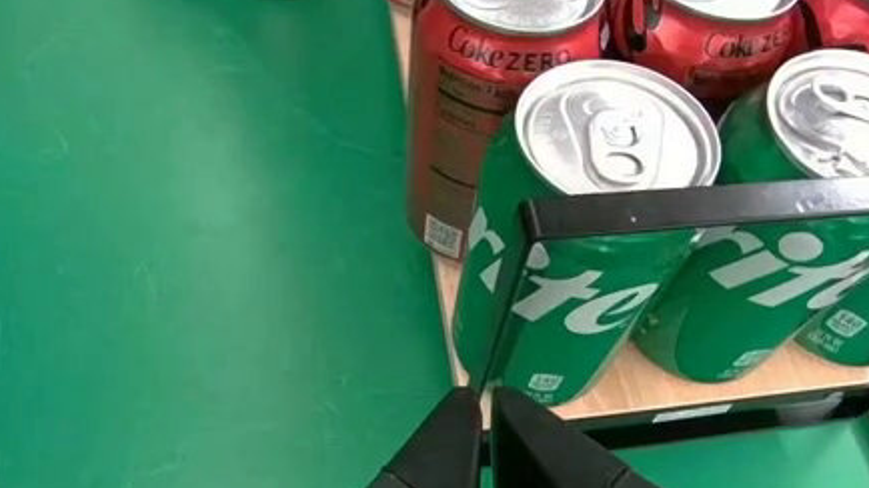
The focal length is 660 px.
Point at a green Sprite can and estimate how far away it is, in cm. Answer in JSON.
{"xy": [609, 133], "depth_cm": 16.9}
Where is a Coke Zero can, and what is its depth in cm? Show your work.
Position in the image: (703, 5)
Edges: (613, 29), (791, 29)
Span in the image = 791 - 613 = 178 px
Real span ≈ 5.6 cm
Distance = focal length × real span / span in the image = 660 × 5.6 / 178 = 20.8 cm
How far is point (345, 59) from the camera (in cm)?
41.6
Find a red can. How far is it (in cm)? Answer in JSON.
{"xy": [507, 17], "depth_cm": 19.3}
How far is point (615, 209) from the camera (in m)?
0.14
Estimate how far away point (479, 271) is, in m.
0.20
